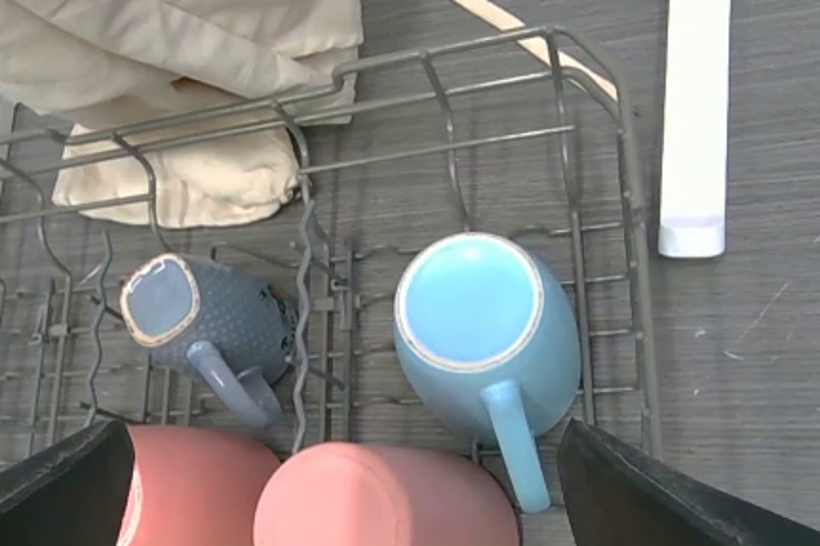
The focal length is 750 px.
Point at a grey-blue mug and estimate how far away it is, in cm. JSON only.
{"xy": [214, 322], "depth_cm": 35.9}
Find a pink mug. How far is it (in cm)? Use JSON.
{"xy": [387, 537], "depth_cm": 24.7}
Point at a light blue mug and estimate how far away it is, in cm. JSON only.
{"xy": [488, 333], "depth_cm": 28.1}
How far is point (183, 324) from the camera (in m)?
0.350
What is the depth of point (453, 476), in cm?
30.6
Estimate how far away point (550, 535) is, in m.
0.358
